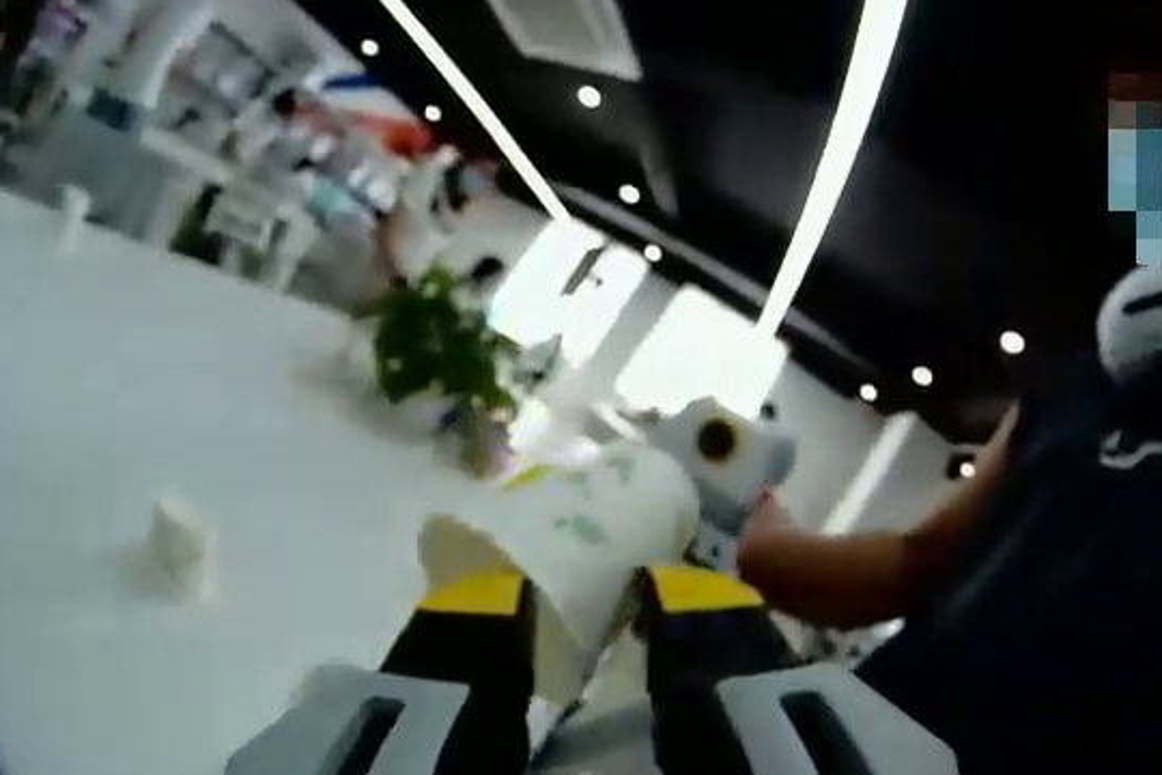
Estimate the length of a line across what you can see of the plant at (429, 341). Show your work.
True size: about 29.3 cm
Edges: (375, 339), (515, 345)
Size in the image = sqrt((515 - 375)^2 + (345 - 339)^2) = 140 px
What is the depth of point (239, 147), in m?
2.806
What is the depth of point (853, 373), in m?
4.861
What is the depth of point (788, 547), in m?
0.342
